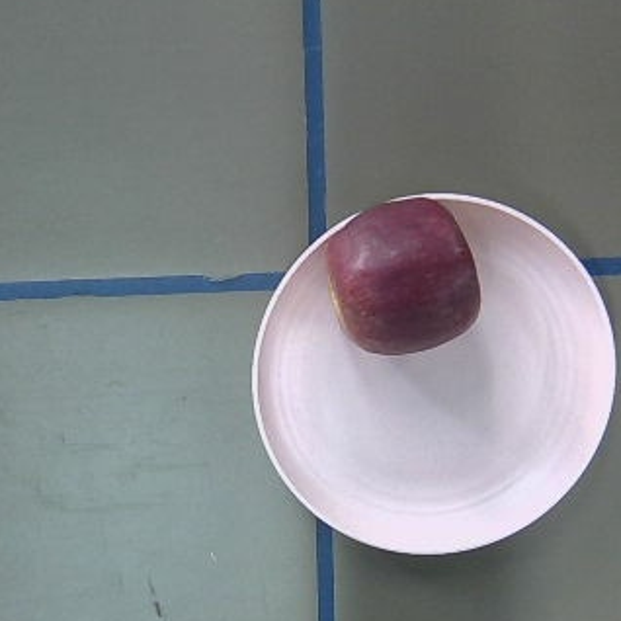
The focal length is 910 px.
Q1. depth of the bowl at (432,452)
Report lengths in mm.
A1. The bowl at (432,452) sits about 528 mm away.

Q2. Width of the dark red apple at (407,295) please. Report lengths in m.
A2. About 0.07 m across.

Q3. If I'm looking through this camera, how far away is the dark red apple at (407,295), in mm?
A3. Looks like 435 mm.

